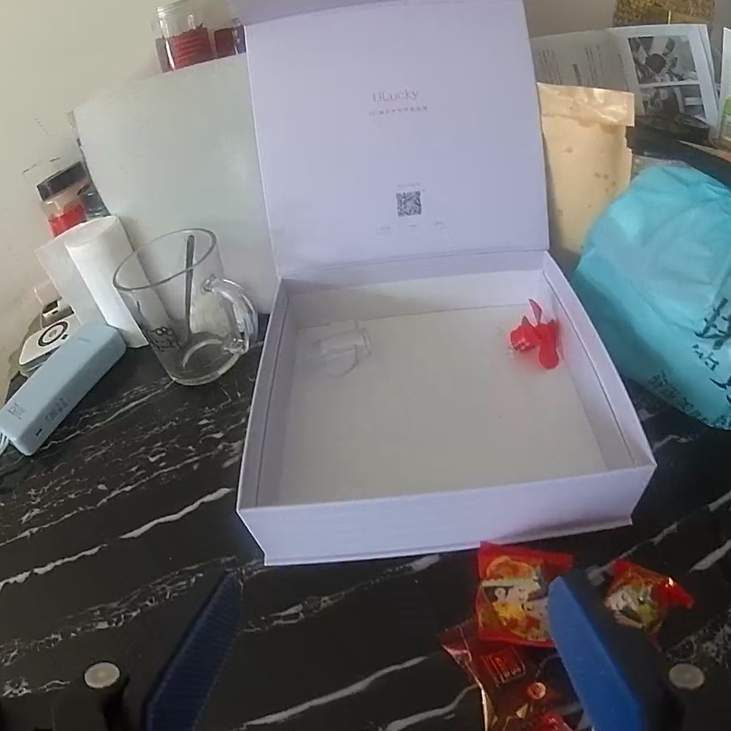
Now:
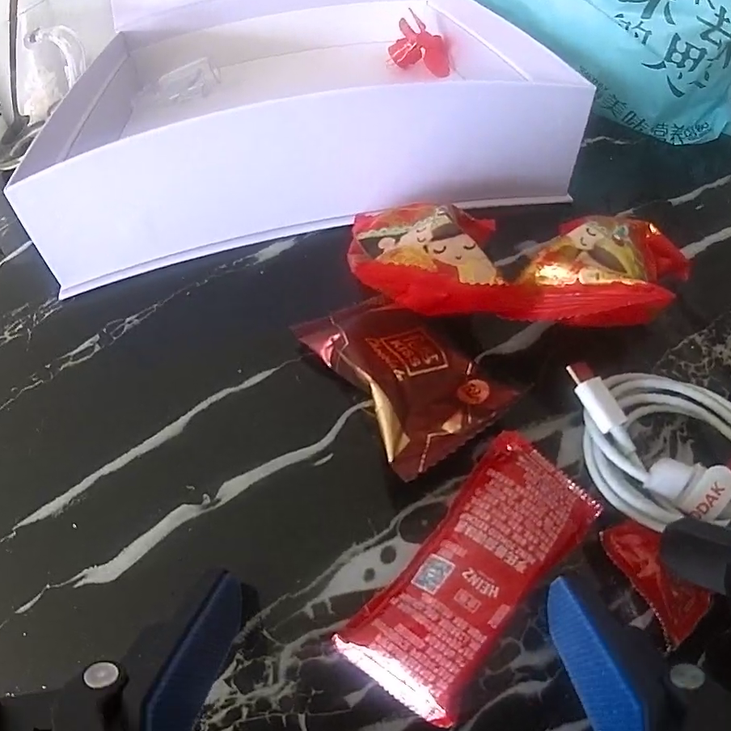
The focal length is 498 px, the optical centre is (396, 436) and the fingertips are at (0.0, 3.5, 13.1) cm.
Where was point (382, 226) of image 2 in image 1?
[498, 576]
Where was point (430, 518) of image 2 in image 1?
out of view
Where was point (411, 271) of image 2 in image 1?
[512, 626]
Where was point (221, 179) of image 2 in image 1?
[395, 527]
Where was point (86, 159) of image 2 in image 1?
[301, 509]
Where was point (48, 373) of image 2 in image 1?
[263, 624]
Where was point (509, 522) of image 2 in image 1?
out of view
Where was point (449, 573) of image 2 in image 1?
out of view
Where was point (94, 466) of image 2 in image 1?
[305, 697]
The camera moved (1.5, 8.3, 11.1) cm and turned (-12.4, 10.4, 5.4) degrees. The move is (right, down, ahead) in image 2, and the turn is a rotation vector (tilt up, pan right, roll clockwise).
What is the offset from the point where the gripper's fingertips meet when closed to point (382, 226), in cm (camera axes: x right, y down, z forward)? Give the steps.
In image 1: (498, 576)
Lens distortion: too large to triangulate
Estimated depth ≈ 15.3 cm
Right of the camera ≈ -0.5 cm
Down from the camera ≈ -6.9 cm
From the fingertips = (right, down, depth) − fingertips = (-0.5, -6.9, 15.3) − (0.0, 3.5, 13.1) = (-0.5, -10.4, 2.2) cm
Would closing now pinch that exact spot? no
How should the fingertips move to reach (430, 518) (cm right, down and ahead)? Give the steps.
In image 1: out of view, so can't triangulate
Estimated depth ≈ 13.1 cm
Right of the camera = (x − centre x) × depth ÷ focal length = (430 − 396) × 13.1 ÷ 498 = 0.9 cm
Down from the camera = (y − centre y) × depth ÷ focal length = (518 − 436) × 13.1 ÷ 498 = 2.2 cm
From the fingertips = (right, down, depth) − fingertips = (0.9, 2.2, 13.1) − (0.0, 3.5, 13.1) = (0.9, -1.3, 0.0) cm
Would closing now pinch that exact spot? maybe
